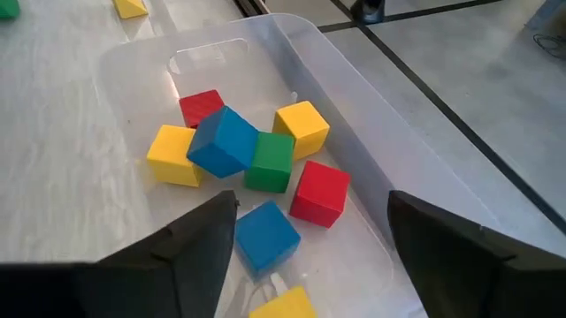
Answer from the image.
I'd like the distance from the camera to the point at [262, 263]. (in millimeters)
155 mm.
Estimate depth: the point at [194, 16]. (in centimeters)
34.2 cm.
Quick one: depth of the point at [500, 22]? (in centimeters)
204.2 cm.
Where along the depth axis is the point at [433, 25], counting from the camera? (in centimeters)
191.9 cm.
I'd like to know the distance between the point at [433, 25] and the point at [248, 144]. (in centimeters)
221.3 cm.
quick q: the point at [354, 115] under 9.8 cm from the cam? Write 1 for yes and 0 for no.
0
